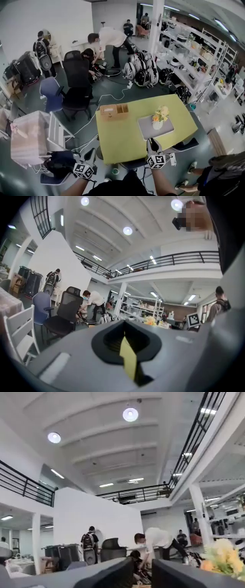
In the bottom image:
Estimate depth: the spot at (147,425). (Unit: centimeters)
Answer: roughly 496.3 centimeters
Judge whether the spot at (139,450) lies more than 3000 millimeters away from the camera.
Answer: yes
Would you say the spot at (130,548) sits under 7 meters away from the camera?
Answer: yes
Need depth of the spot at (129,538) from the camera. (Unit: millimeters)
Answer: roughly 3198 millimeters
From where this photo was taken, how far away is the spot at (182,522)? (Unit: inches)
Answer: roughly 199.9 inches
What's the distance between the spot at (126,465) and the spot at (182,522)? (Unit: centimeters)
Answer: roughly 527.1 centimeters
